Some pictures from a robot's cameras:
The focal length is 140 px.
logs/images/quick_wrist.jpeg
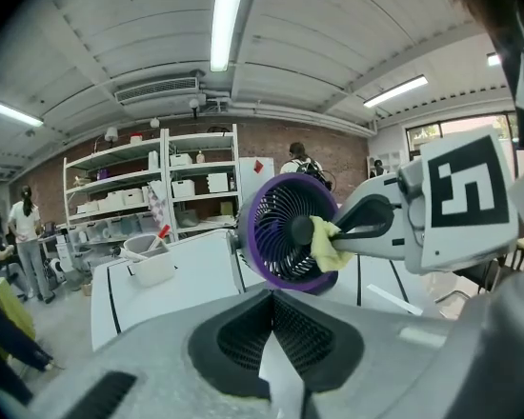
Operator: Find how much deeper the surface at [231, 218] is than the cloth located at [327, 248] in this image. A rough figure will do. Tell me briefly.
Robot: Estimated 1.9m.
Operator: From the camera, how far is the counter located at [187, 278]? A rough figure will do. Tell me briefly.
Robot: Depth: 0.3m.
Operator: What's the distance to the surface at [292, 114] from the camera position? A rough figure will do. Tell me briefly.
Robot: Its depth is about 2.5m.
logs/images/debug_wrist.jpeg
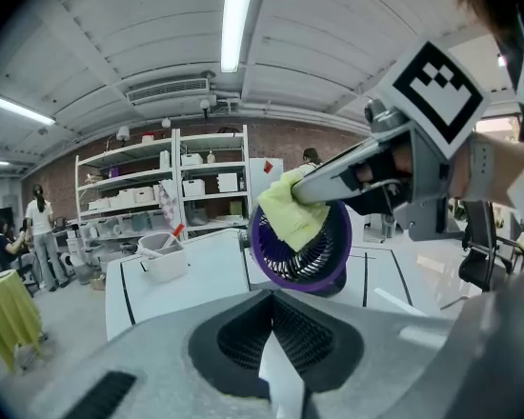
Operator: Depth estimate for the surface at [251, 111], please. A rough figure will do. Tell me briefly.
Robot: Its depth is about 2.4m.
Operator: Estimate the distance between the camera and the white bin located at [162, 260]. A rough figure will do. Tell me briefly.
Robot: Maybe 0.3m.
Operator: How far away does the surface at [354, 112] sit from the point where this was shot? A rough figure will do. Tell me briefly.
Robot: Close to 2.7m.
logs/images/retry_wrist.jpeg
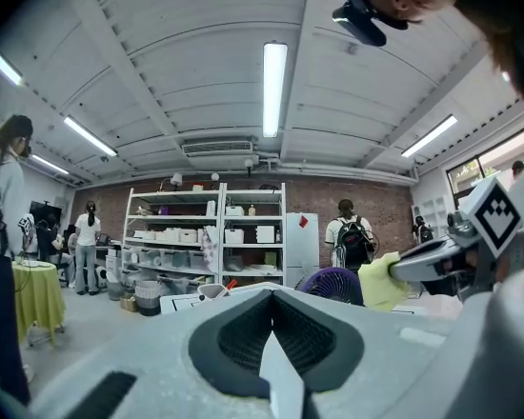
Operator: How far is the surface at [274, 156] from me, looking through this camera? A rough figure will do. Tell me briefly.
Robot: That's 2.7m.
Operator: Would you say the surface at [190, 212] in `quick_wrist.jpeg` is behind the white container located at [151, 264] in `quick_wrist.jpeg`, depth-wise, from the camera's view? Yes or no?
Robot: yes
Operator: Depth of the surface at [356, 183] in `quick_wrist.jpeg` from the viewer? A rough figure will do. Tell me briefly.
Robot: Roughly 3.5m.
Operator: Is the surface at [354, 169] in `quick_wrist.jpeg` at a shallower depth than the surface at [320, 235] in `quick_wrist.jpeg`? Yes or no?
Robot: no
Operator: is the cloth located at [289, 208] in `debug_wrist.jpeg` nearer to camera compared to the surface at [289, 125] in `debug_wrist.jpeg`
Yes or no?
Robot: yes
